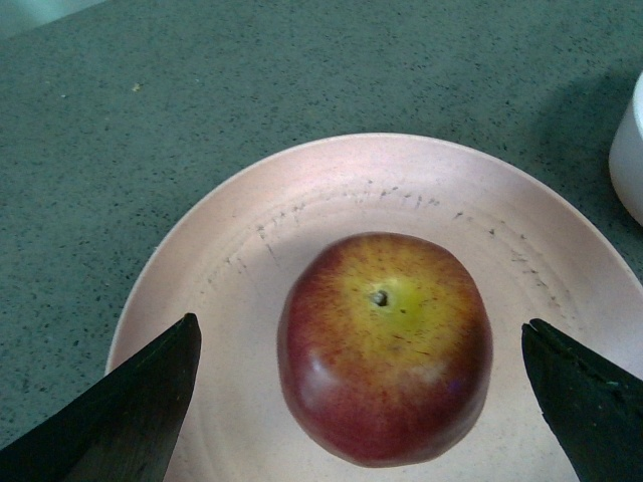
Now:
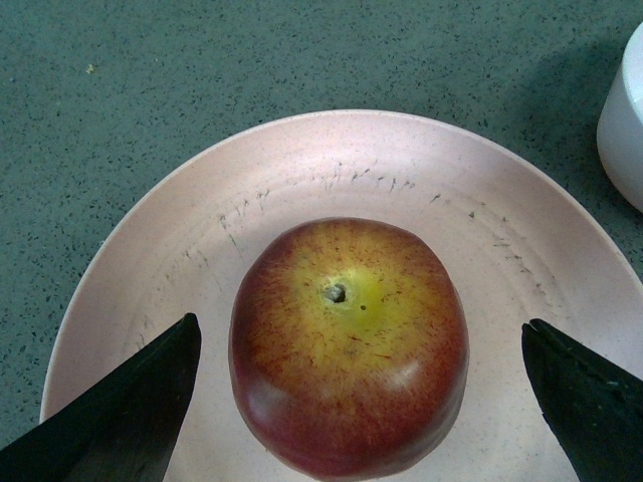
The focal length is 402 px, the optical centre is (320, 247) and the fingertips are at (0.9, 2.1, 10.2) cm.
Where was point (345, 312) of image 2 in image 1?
[388, 314]
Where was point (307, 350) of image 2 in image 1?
[357, 346]
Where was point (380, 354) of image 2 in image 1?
[420, 351]
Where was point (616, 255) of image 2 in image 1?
[626, 272]
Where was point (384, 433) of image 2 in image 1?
[422, 419]
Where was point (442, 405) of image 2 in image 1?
[472, 397]
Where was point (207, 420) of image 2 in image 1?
[247, 412]
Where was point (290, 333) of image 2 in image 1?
[342, 331]
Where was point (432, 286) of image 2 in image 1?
[463, 294]
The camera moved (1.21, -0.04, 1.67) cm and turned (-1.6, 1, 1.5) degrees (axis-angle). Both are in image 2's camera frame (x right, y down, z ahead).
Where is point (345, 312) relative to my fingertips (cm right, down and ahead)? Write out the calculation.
In image 1: (388, 314)
Lens distortion: small
Corrected for the turn = (388, 314) rotated by (1.6, -1, -1.5) degrees = (382, 301)
Disparity in x = 382 − 345 = 37 px
Pixels from centre = 382 − 320 = 62 px
Depth = (focal length × move right − pixels from centre × move ahead) / disparity = (402 × 1.21 − 62 × 1.67) / 37 = (486.42 − 103.54) / 37 = 382.88 / 37 = 10.3 cm
Right of the camera = (x − centre x) × depth / focal length = (345 − 320) × 10.3 / 402 = 0.6 cm
Down from the camera = (y − centre y) × depth / focal length = (312 − 247) × 10.3 / 402 = 1.7 cm
Offset = (right, down, depth) − fingertips = (0.6, 1.7, 10.3) − (0.9, 2.1, 10.2) = (-0.3, -0.4, 0.1) cm
Between the fingers? yes
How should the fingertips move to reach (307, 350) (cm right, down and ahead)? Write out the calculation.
In image 1: (357, 346)
Lens distortion: small
Corrected for the turn = (357, 346) rotated by (1.6, -1, -1.5) degrees = (352, 333)
Disparity in x = 352 − 307 = 45 px
Pixels from centre = 352 − 320 = 32 px
Depth = (focal length × move right − pixels from centre × move ahead) / disparity = (402 × 1.21 − 32 × 1.67) / 45 = (486.42 − 53.44) / 45 = 432.98 / 45 = 9.6 cm
Right of the camera = (x − centre x) × depth / focal length = (307 − 320) × 9.6 / 402 = -0.3 cm
Down from the camera = (y − centre y) × depth / focal length = (350 − 247) × 9.6 / 402 = 2.5 cm
Offset = (right, down, depth) − fingertips = (-0.3, 2.5, 9.6) − (0.9, 2.1, 10.2) = (-1.2, 0.4, -0.6) cm
Between the fingers? yes
